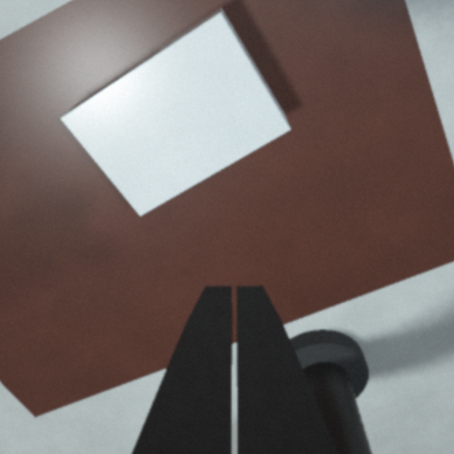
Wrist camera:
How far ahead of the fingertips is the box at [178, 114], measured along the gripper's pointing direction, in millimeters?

Approx. 194mm

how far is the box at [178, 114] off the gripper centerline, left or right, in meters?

Left 0.036m

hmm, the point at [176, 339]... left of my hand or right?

Left

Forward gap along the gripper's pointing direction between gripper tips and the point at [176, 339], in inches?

Approx. 9.1in

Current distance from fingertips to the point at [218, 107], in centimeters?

Approx. 19.5cm

